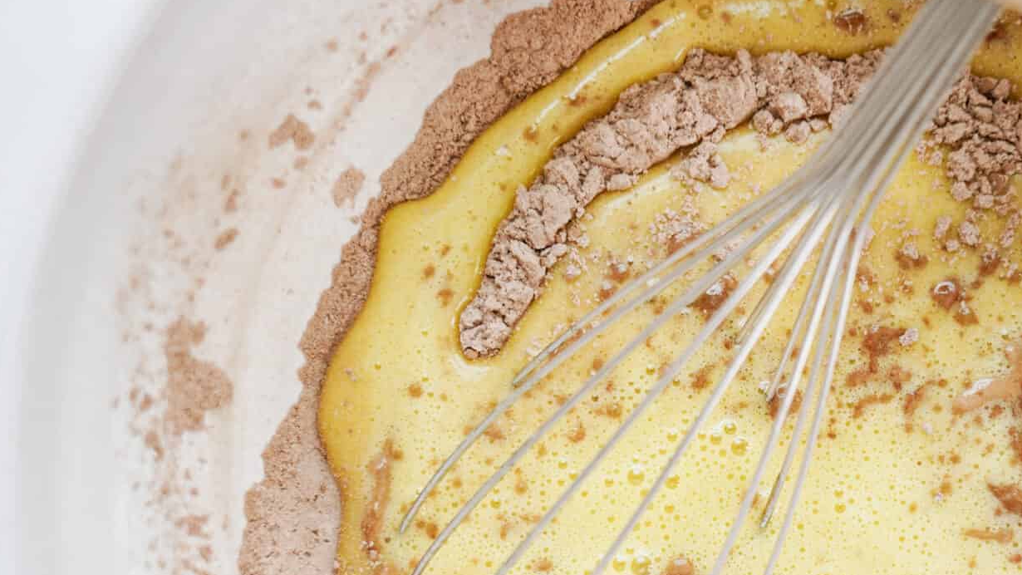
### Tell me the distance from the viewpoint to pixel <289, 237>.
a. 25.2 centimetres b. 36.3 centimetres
a

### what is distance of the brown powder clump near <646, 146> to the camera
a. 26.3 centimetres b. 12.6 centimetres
a

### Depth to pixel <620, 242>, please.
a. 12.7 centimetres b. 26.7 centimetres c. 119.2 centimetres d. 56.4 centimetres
b

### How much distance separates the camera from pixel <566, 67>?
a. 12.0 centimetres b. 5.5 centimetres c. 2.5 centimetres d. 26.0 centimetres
d

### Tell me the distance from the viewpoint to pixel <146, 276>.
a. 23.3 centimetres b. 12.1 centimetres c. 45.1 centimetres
a

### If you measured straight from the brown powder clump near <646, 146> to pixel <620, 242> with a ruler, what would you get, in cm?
1.6 centimetres

